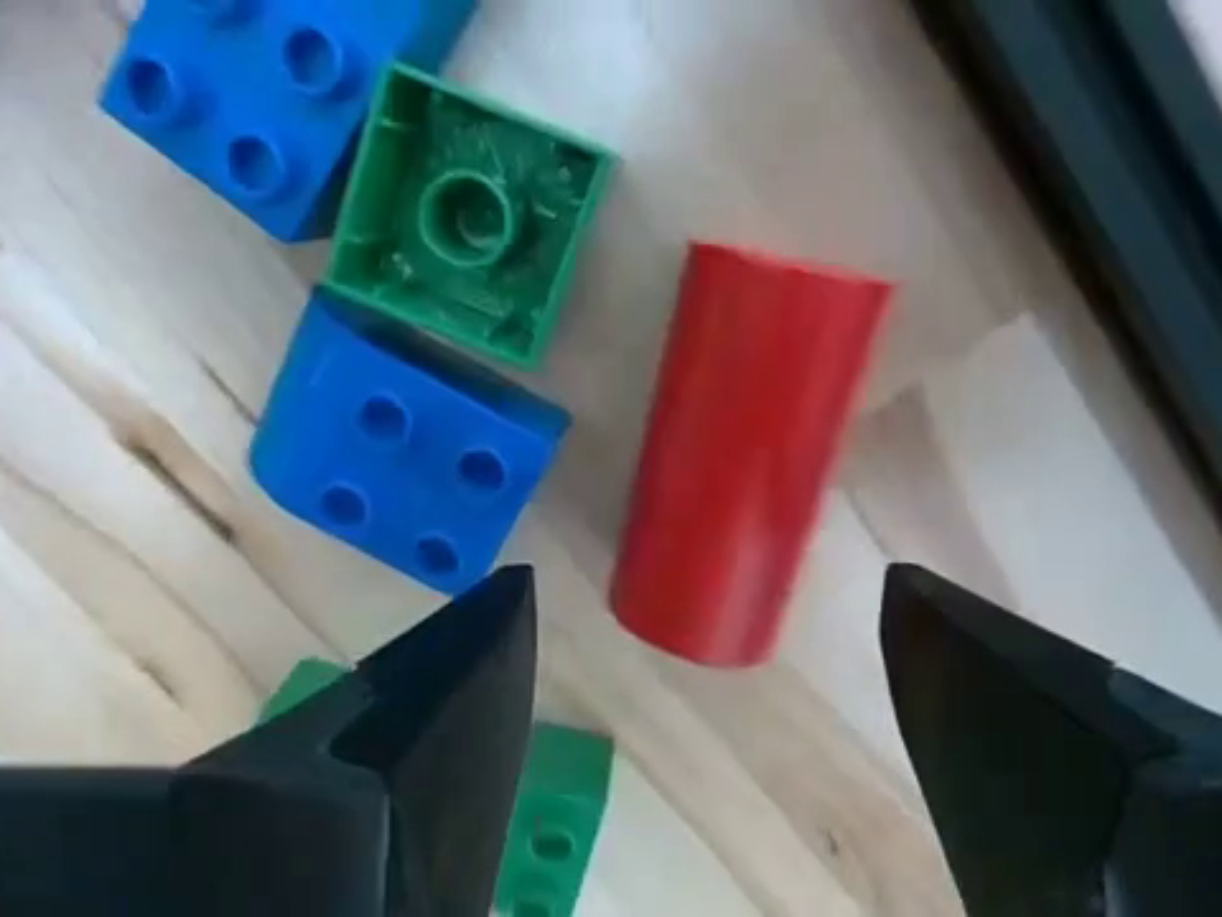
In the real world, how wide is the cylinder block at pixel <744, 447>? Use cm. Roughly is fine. 3 cm.
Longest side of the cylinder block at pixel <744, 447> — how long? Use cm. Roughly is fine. 6 cm.
